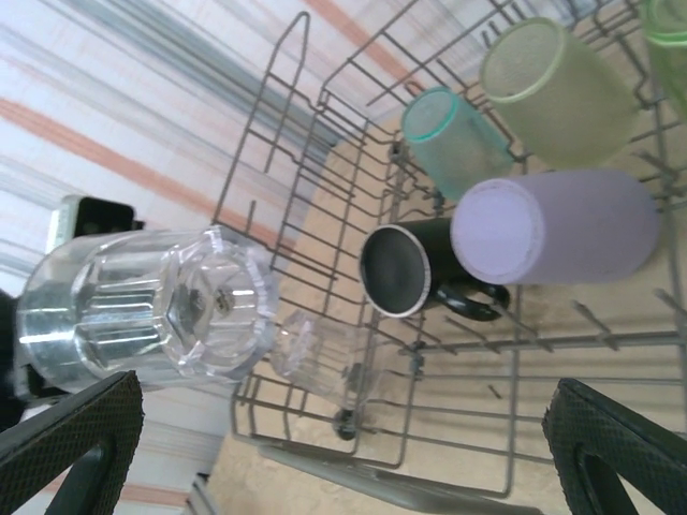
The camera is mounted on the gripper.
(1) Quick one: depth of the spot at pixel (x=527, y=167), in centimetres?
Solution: 41.6
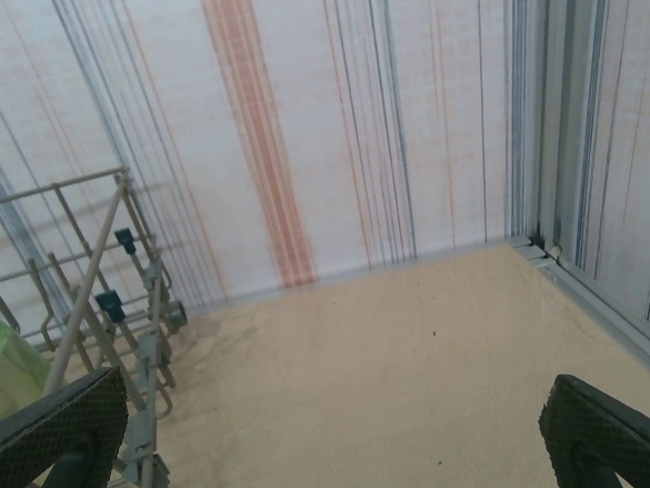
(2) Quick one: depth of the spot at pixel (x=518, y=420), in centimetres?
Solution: 27.7
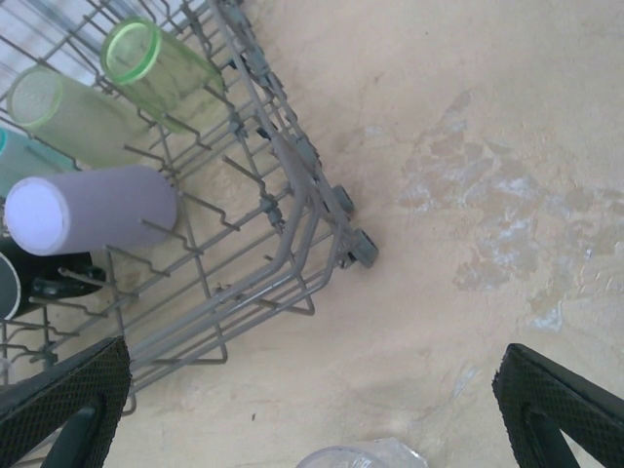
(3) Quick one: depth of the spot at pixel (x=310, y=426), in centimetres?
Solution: 30.8
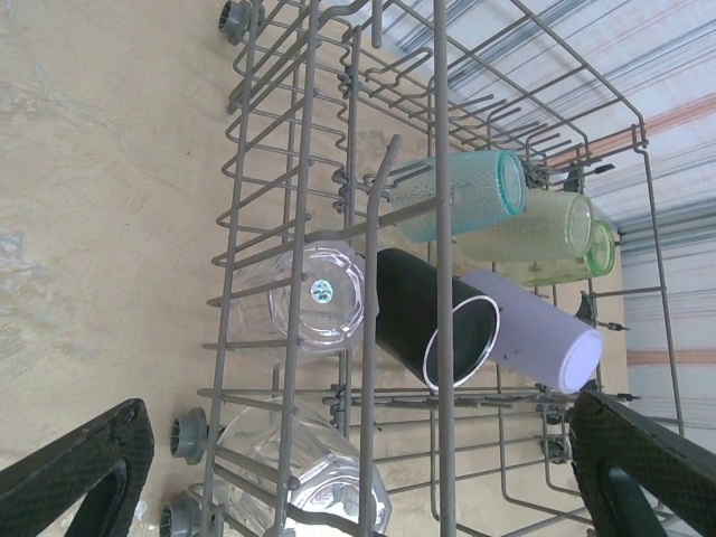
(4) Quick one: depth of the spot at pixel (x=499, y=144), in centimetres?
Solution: 63.0
